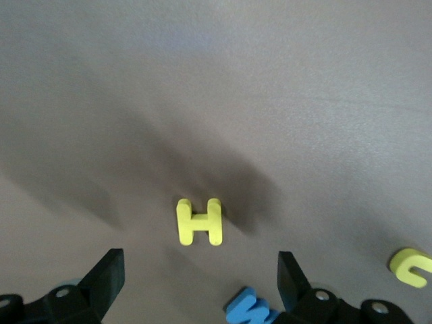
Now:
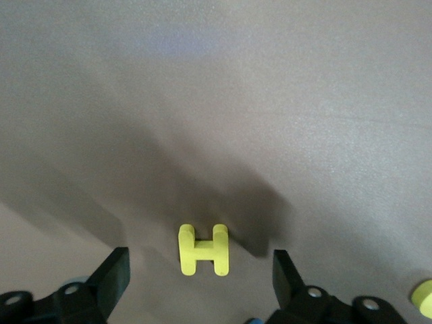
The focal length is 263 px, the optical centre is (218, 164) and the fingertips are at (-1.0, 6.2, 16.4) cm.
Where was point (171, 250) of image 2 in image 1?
[170, 221]
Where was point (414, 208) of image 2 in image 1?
[388, 181]
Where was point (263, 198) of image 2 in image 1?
[251, 173]
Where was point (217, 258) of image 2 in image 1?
[212, 229]
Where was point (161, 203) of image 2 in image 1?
[160, 180]
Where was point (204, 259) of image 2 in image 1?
[200, 230]
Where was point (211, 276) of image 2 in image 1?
[207, 245]
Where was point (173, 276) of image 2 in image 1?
[172, 246]
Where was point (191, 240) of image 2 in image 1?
[188, 212]
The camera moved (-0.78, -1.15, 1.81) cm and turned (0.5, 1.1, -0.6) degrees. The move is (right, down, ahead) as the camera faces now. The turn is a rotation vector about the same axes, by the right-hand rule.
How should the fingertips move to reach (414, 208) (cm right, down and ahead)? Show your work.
Same point in image 1: (388, 181)
Lens distortion: small
Corrected for the turn = (388, 181) rotated by (-0.5, -1.1, 0.6) degrees = (381, 185)
Disparity in x = 381 - 414 = -33 px
Pixels from centre = 381 - 218 = 163 px
Depth = (focal length · move right - pixels from centre · move ahead) / disparity = (263 · (-0.78) - 163 · 1.81) / (-33) = (-205.14 - 295.03) / (-33) = -500.17 / (-33) = 15.2 cm
Right of the camera ≈ 11.5 cm
Down from the camera ≈ 2.5 cm
From the fingertips = (right, down, depth) - fingertips = (11.5, 2.5, 15.2) - (-1.0, 6.2, 16.4) = (12.5, -3.7, -1.2) cm
Between the fingers? no
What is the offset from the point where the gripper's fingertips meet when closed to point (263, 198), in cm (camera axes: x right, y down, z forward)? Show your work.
Same point in image 1: (251, 173)
Lens distortion: small
Corrected for the turn = (251, 173) rotated by (-0.5, -1.1, 0.6) degrees = (246, 176)
Disparity in y = 176 - 198 = -22 px
Pixels from centre = 176 - 164 = 12 px
Depth = (focal length · move down - pixels from centre · move ahead) / disparity = (263 · (-1.15) - 12 · 1.81) / (-22) = (-302.45 - 21.72) / (-22) = -324.17 / (-22) = 14.7 cm
Right of the camera = (x - centre x) · depth / focal length = (263 - 218) · 14.7 / 263 = 2.5 cm
Down from the camera = (y - centre y) · depth / focal length = (198 - 164) · 14.7 / 263 = 1.9 cm
From the fingertips = (right, down, depth) - fingertips = (2.5, 1.9, 14.7) - (-1.0, 6.2, 16.4) = (3.5, -4.3, -1.7) cm
Between the fingers? no
